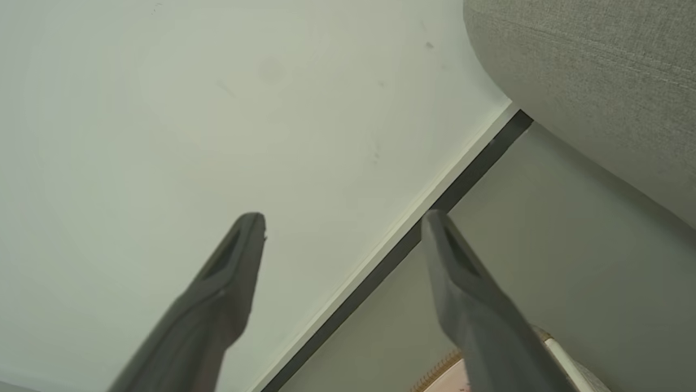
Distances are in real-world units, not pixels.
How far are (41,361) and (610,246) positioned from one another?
113.5 centimetres

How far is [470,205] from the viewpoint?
746 millimetres

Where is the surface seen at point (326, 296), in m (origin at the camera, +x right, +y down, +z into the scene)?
(-0.045, 0.222, 0.862)

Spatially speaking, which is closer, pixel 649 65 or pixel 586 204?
pixel 649 65

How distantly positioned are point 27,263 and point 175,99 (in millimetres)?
448

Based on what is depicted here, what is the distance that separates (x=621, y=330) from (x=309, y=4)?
58.7 cm

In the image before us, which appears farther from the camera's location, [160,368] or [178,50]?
[178,50]

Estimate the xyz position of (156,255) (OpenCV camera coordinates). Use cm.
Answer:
(-36.2, 11.4, 75.4)

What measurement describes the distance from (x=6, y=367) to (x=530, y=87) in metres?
1.155

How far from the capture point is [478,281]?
0.282 ft

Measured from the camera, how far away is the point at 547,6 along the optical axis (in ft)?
1.007

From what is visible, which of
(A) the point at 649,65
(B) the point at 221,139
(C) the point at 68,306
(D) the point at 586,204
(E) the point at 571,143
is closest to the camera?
(A) the point at 649,65

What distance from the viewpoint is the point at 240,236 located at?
0.101 meters

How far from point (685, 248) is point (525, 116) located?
1.099 ft

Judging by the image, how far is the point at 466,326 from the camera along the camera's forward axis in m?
0.080

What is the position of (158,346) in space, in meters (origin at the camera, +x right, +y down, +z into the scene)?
(-0.035, 0.028, 0.072)

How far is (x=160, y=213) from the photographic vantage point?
0.710 m

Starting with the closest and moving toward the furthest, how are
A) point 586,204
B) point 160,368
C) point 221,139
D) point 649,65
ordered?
point 160,368
point 649,65
point 586,204
point 221,139

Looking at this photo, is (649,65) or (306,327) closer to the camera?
(649,65)

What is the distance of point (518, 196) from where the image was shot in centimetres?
66.1

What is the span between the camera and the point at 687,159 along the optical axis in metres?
0.225

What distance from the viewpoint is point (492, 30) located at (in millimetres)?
393

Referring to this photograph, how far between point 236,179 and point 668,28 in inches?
24.12
